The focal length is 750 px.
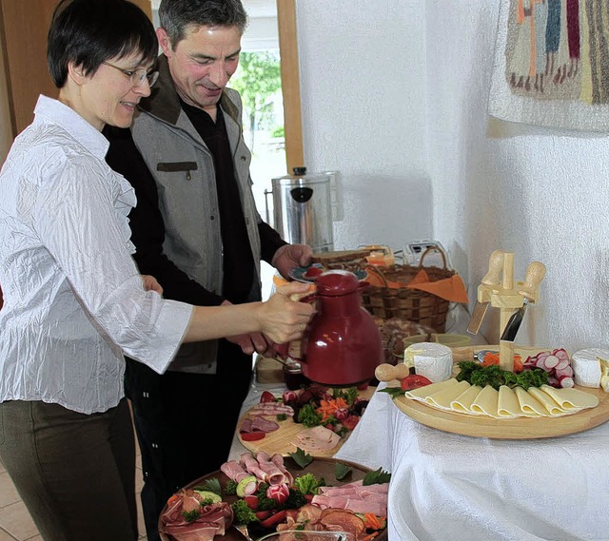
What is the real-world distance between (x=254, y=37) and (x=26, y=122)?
214 inches

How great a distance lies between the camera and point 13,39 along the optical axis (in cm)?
347

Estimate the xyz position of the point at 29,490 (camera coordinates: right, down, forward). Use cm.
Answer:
(-41, 33, 114)

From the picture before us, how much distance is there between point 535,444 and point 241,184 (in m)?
1.09

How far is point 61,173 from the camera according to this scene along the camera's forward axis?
100cm

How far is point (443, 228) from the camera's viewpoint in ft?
8.71

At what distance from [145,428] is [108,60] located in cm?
89

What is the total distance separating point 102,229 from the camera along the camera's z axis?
1.00m

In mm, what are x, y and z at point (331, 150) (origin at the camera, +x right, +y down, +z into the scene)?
(104, -460, 2891)

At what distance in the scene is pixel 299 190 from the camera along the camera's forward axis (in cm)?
263

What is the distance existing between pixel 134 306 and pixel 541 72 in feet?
2.42

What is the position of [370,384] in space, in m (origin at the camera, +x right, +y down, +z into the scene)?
(0.14, 0.24, 1.57)

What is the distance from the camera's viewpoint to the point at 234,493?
41.8 inches

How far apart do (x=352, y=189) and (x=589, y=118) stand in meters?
1.91

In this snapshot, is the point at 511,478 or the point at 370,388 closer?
the point at 511,478

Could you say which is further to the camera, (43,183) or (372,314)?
(372,314)

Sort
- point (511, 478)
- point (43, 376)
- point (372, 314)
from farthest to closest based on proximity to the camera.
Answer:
point (372, 314), point (43, 376), point (511, 478)

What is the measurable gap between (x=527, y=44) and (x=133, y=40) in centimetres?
66

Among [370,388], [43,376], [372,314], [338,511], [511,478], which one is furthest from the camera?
[372,314]

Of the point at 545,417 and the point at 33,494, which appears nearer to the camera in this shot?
the point at 545,417

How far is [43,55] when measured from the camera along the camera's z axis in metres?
3.63

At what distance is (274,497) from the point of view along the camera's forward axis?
102 centimetres

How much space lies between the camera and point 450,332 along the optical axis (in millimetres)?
1922
